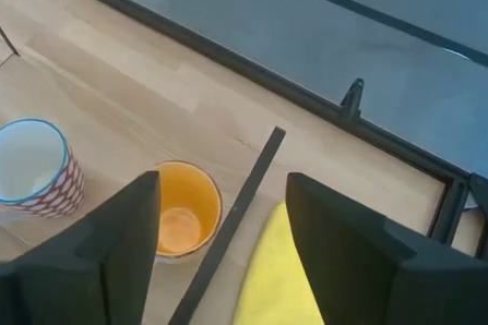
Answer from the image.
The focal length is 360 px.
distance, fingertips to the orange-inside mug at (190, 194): 26 centimetres
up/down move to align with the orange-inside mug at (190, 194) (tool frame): down by 14 centimetres
